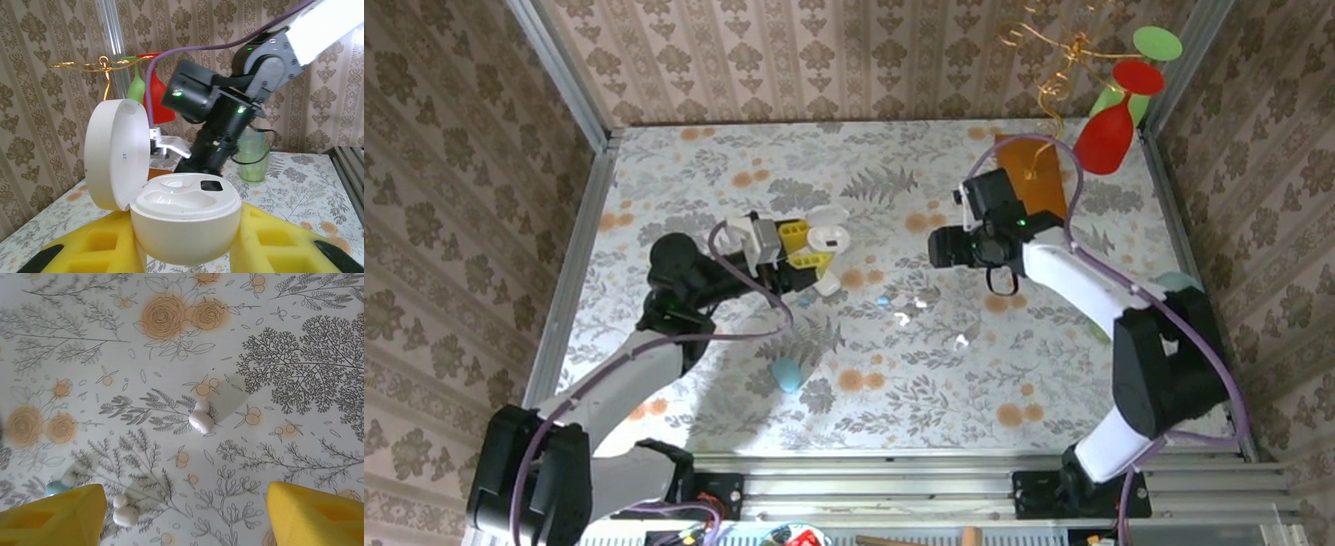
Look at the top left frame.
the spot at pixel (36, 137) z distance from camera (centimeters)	56
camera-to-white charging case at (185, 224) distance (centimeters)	6
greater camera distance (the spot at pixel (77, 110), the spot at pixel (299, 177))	spot at pixel (77, 110)
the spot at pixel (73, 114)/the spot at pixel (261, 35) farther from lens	spot at pixel (73, 114)
